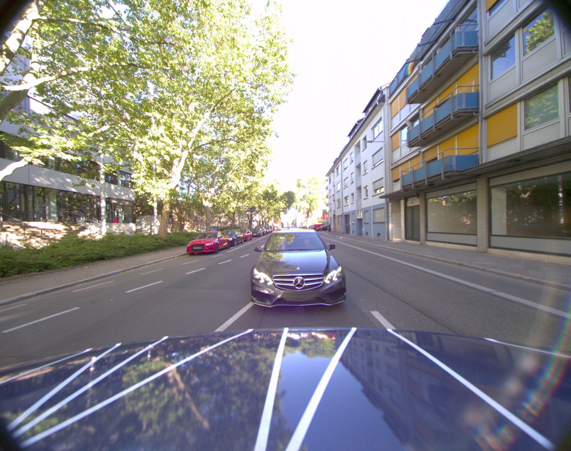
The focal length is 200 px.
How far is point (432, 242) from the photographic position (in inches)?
489

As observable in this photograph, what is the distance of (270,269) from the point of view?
3.96 metres

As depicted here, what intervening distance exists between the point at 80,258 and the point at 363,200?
77.2 ft

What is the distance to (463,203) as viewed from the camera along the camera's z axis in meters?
12.7

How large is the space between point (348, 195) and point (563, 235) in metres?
19.5

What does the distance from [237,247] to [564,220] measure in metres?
22.4

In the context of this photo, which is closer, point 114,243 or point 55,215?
point 114,243

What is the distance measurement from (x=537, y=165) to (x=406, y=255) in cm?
584

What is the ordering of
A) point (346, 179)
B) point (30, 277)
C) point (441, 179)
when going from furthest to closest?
1. point (346, 179)
2. point (441, 179)
3. point (30, 277)

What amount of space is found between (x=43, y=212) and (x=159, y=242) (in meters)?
15.1

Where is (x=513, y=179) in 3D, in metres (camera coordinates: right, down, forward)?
(8.85, -1.90, 7.82)

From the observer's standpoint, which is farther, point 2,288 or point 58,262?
point 58,262

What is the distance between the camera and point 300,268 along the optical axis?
3.83 metres

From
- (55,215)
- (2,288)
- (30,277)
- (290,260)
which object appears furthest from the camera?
(55,215)

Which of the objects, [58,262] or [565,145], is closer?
[565,145]

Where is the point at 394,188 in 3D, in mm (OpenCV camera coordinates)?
(8969, -3280, 16615)

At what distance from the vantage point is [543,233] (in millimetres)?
12715

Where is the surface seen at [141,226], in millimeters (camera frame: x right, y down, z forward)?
(-26761, -135, 36924)

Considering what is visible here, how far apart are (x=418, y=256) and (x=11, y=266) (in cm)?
1564

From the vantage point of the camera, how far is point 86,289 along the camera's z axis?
627cm

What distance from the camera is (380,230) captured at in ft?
63.0

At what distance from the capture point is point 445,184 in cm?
1076

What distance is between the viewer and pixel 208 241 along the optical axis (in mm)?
12525
